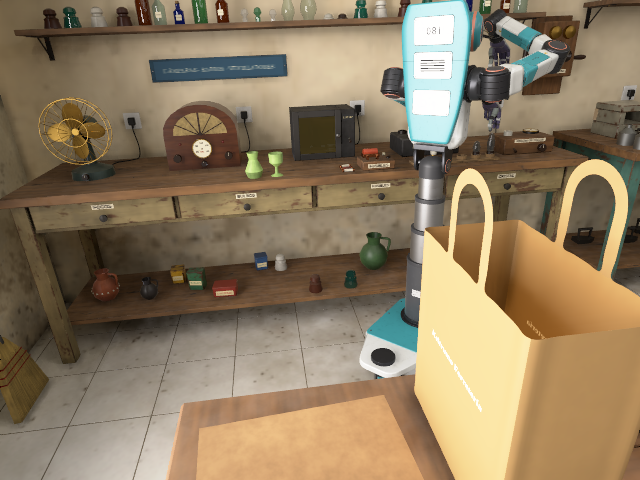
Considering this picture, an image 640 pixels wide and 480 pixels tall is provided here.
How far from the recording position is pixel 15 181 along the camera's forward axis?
7.396 feet

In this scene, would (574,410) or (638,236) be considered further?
(638,236)

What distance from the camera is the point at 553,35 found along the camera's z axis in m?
2.310

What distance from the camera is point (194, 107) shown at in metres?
2.003

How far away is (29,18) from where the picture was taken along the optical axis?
208.0 cm

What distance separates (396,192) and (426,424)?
1.448m

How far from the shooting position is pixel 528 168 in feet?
6.643

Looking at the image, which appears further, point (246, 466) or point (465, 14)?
point (465, 14)

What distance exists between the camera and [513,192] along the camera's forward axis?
210.8cm

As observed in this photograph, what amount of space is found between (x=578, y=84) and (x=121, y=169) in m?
2.610

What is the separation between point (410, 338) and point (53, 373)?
169.1 centimetres

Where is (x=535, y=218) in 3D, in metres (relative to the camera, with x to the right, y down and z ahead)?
(1.432, -0.143, 2.888)

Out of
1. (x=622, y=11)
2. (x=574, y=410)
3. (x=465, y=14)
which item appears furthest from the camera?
(x=622, y=11)

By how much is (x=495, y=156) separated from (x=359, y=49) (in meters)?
0.919

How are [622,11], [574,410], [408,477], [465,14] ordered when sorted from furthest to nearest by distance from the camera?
[622,11] → [465,14] → [408,477] → [574,410]

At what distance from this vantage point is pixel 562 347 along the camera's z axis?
0.383 m

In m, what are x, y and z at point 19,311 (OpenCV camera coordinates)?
(-1.513, 0.360, 2.189)

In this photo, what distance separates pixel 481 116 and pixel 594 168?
228.5 cm

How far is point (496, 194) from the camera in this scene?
6.889 feet

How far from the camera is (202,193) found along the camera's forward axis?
6.127ft

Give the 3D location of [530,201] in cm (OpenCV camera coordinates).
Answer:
(137.1, -25.1, 283.3)

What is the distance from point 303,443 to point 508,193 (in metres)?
1.817
